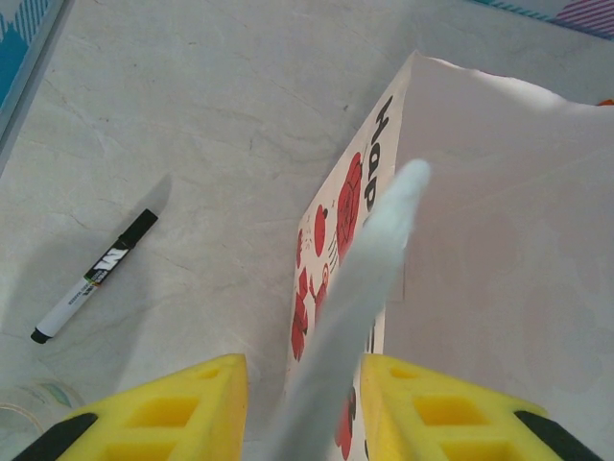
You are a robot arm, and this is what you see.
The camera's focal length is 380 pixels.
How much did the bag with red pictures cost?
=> Can't tell from the photo
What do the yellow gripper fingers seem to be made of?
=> They seem to be made of plastic.
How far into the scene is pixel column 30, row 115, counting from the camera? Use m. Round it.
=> 0.37
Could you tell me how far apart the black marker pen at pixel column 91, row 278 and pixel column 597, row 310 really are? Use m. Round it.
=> 0.36
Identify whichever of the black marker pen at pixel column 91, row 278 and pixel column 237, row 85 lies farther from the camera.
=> pixel column 237, row 85
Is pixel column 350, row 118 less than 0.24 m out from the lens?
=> no
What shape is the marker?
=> Long and cylindrical
